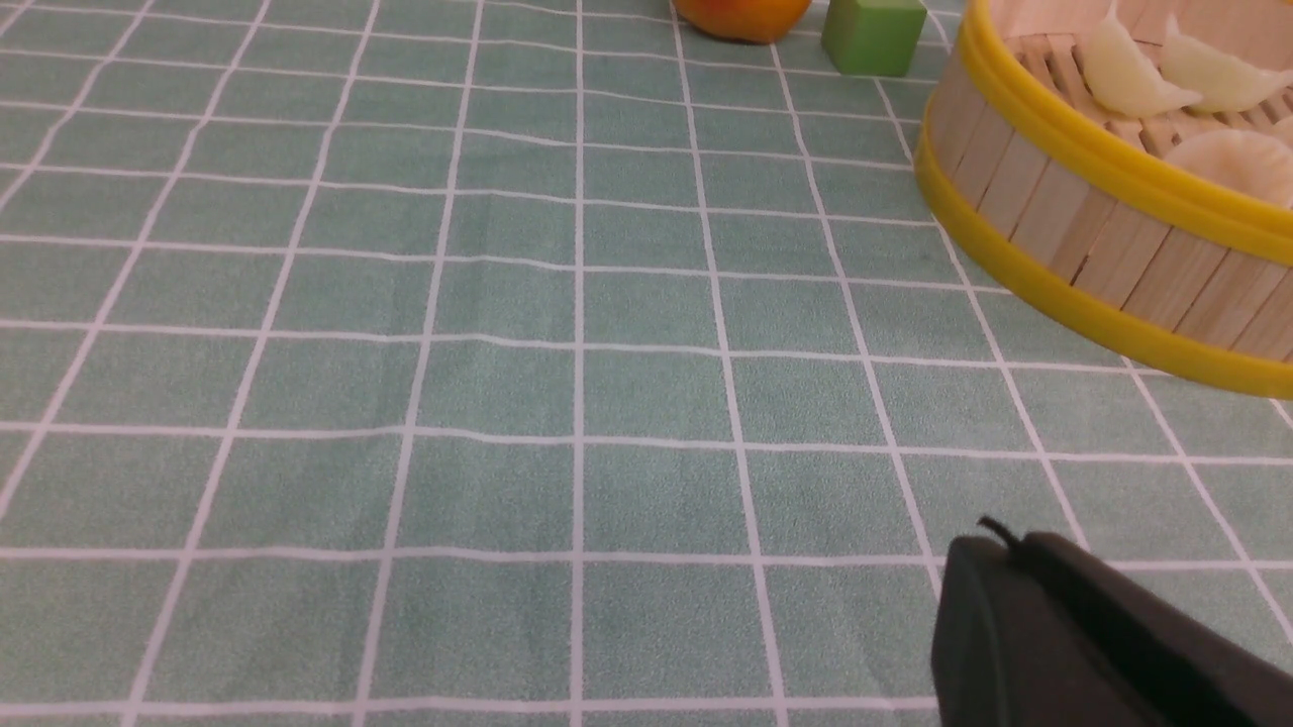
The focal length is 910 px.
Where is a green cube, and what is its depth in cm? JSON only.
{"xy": [864, 54], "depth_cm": 43.7}
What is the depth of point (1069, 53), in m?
0.429
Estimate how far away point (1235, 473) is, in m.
0.285
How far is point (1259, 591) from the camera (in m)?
0.254
